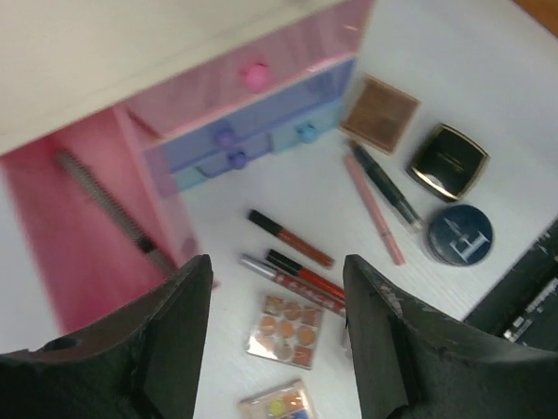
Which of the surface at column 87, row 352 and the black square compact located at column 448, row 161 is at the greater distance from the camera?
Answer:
The black square compact located at column 448, row 161.
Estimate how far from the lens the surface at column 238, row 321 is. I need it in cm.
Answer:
43.1 cm.
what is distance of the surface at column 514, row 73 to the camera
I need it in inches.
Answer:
17.7 in.
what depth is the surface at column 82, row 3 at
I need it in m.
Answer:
0.220 m.
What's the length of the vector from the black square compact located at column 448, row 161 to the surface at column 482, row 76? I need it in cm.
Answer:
11.3 cm.
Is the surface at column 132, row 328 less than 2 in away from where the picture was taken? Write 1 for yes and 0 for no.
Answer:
0
